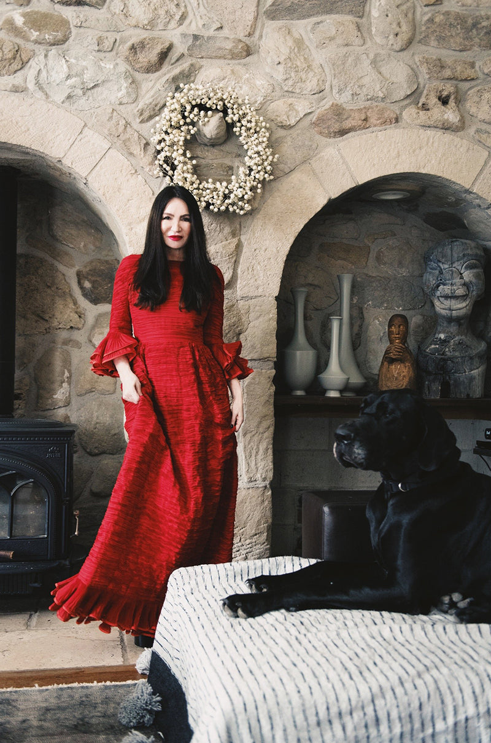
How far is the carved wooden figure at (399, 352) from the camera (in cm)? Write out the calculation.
Edges: (397, 314), (396, 389)
Actual size ≈ 33.1 cm
Size in pixels = √((397 − 396)² + (389 − 314)²) = 75 px
Focal length ≈ 660 px
Depth = focal length × actual size / size in pixels = 660 × 33.1 / 75 = 291.3 cm
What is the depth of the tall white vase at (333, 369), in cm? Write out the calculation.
Edges: (334, 316), (333, 397)
Actual size ≈ 35.5 cm
Size in pixels = √((334 − 333)² + (397 − 316)²) = 81 px
Depth = focal length × actual size / size in pixels = 660 × 35.5 / 81 = 289.3 cm
